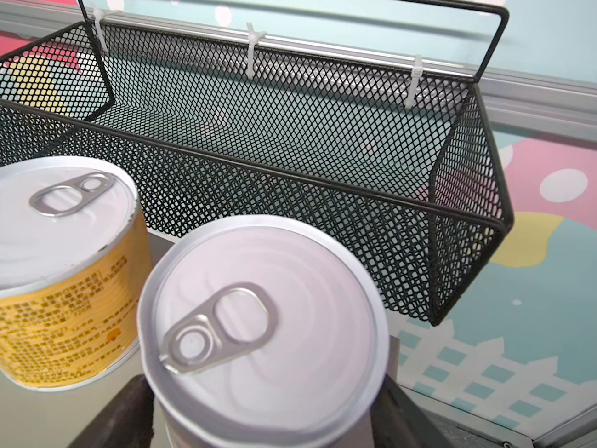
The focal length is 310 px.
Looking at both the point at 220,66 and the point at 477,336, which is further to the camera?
the point at 477,336

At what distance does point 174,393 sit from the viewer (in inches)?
2.92

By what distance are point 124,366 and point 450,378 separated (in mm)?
504

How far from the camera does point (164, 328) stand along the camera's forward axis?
0.085 m

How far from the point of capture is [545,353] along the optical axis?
0.424 m

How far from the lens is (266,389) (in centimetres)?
7.8

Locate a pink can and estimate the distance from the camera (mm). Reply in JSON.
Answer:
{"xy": [262, 329], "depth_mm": 90}

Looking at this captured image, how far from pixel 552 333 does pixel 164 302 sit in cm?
46.9

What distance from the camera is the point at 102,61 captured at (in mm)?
308

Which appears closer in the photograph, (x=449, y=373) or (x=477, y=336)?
(x=477, y=336)

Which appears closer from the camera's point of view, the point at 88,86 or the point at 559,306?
the point at 88,86

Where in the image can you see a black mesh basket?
[257,147]

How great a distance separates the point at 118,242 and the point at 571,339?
493 millimetres

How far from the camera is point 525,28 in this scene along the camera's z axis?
254 mm

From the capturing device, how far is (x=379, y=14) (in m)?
0.269

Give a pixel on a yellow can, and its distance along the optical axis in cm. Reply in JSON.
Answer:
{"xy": [27, 267], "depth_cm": 9.1}

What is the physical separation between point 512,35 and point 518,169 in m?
0.110

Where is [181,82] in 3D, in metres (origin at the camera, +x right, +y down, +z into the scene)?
(-0.128, -0.143, 0.319)

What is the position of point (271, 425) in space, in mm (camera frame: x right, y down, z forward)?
(-7, 44, 73)

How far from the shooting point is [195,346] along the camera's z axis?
0.271 ft
